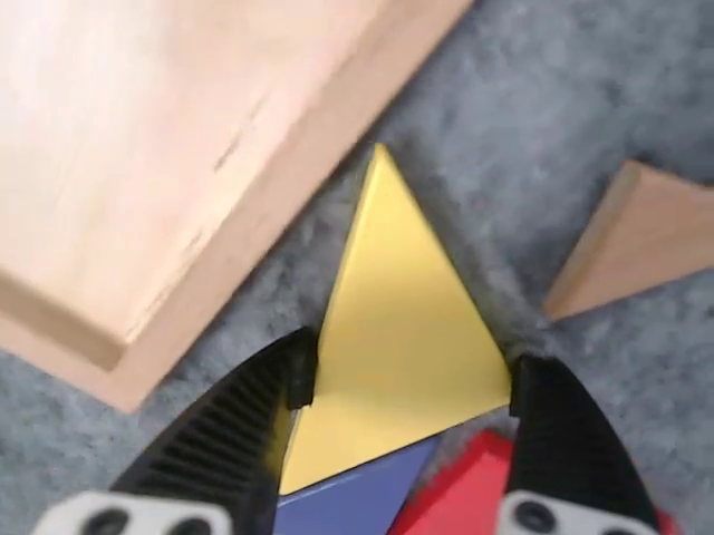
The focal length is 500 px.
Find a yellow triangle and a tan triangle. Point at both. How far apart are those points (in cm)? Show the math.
Yellow triangle: at (413, 365), depth ≈ 11.3 cm
Tan triangle: at (648, 236), depth ≈ 9.4 cm
Difference in the image plane ≈ 5.0 cm
Depth difference = 11.3 - 9.4 = 1.9 cm
Straight-line distance = sqrt(difference in the image plane^2 + depth difference^2) = sqrt(5.0^2 + 1.9^2) = 5.3 cm
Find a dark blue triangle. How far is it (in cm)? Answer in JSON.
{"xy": [358, 502], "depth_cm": 14.5}
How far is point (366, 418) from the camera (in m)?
0.12
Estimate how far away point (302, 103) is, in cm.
9.1
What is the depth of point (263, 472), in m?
0.08
